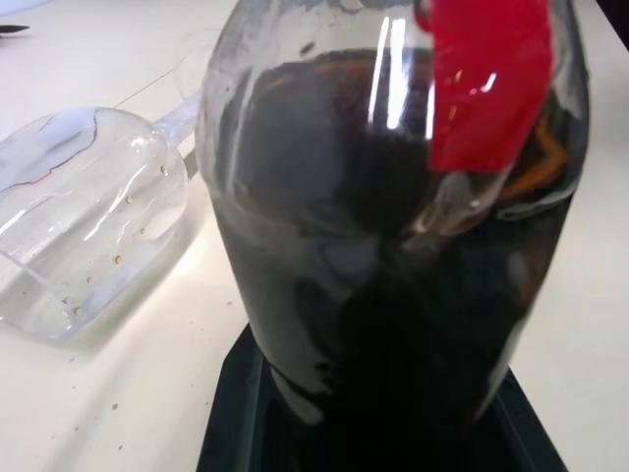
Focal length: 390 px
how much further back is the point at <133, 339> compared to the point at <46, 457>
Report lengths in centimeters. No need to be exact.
3 cm
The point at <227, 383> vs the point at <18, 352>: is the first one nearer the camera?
yes
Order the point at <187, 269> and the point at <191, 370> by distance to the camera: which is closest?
the point at <191, 370>
